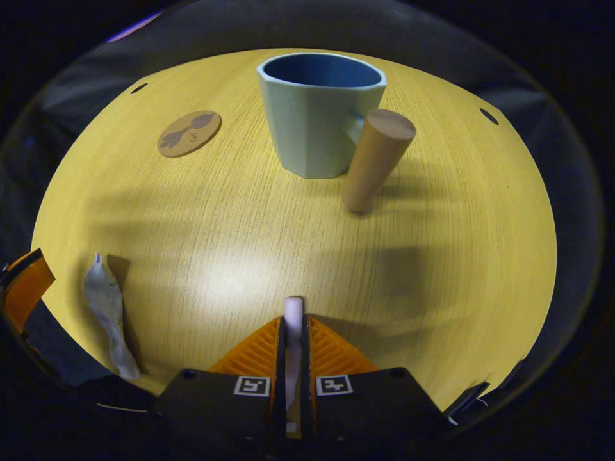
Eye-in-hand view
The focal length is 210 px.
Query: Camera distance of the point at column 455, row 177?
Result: Approximately 17.0 centimeters.
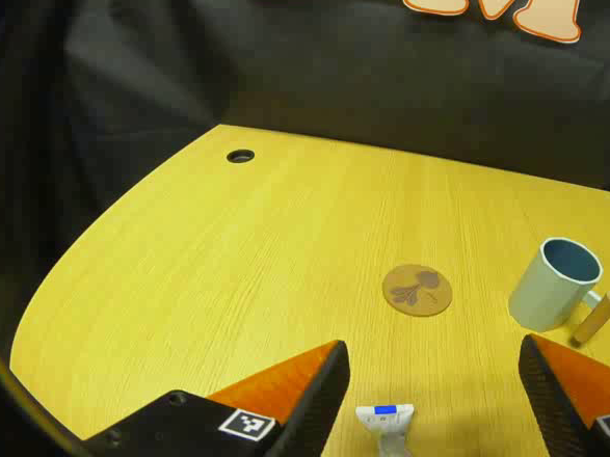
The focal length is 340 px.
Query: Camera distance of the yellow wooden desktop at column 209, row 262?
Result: Approximately 39.2 centimeters.
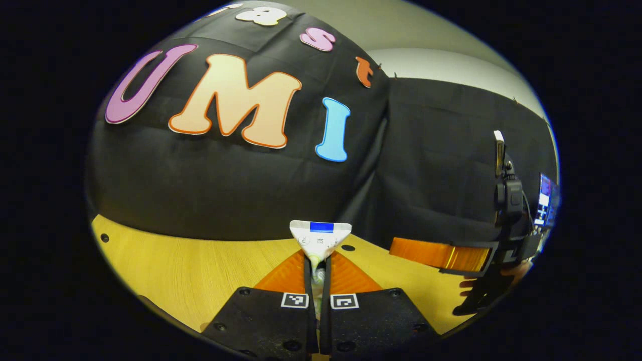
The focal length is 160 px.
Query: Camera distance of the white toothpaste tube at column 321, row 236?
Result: Approximately 12.8 centimeters.
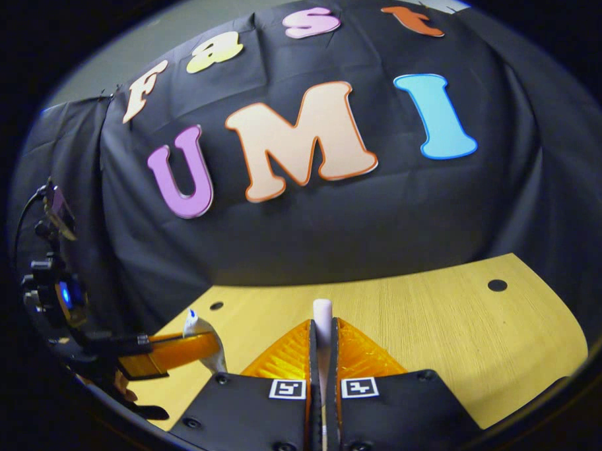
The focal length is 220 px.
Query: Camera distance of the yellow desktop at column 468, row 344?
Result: Approximately 21.9 centimeters.
